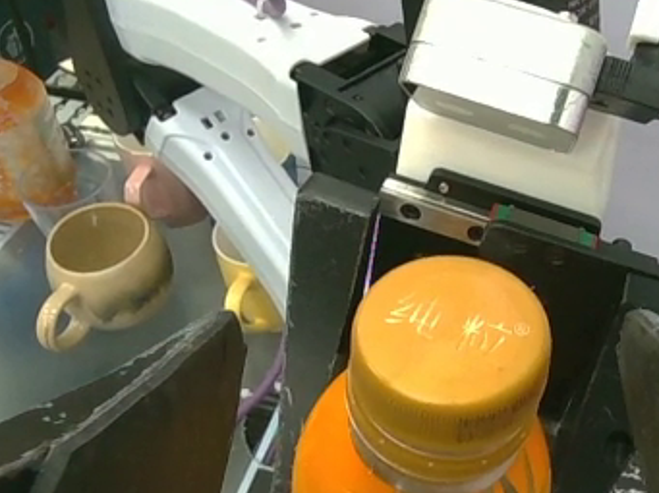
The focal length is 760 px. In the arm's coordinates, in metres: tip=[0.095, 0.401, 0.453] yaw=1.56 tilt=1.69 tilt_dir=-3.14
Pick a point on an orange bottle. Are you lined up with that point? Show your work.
Orange bottle: pixel (422, 455)
Going straight down, the gripper lands at: (423, 325)
Gap right in the picture ~ 0.001 m
Gap up in the picture ~ -0.021 m
Picture right, in the arm's axes = (cos(yaw), sin(yaw)) = (cos(1.56), sin(1.56)) = (0.011, 1.000)
Picture up, in the arm's axes = (-sin(yaw), cos(yaw)) = (-1.000, 0.011)
Move = gap right * picture right + gap up * picture up = 0.001 * (0.011, 1.000) + (-0.021) * (-1.000, 0.011) = (0.021, 0.001) m
Target = tip + move = (0.095, 0.401) + (0.021, 0.001) = (0.116, 0.402) m
Distance to move = sqrt(0.021**2 + 0.001**2) = 0.021 m
Lined up (within 0.02 m)? 0.021 >= 0.02, so no
